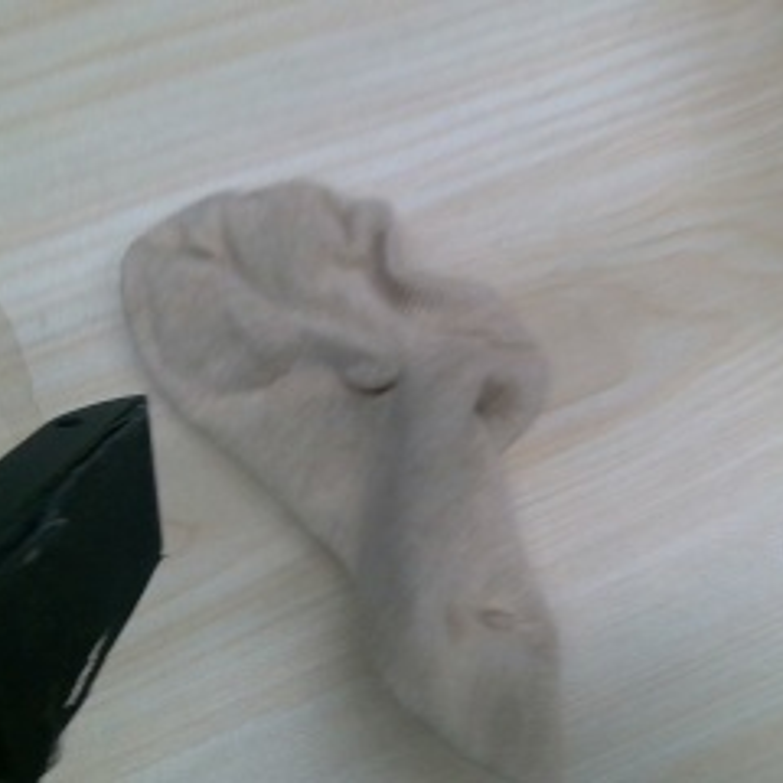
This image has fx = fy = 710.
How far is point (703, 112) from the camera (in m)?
0.19
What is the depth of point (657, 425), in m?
0.18
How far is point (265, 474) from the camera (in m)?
0.18
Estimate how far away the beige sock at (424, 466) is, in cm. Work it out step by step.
Physical size ≈ 14.1 cm
Opposite edges: (214, 197), (557, 636)
Apparent size = sqrt((557 - 214)^2 + (636 - 197)^2) = 557 px
Depth = focal length * physical size / apparent size = 710 * 14.1 / 557 = 18.0 cm
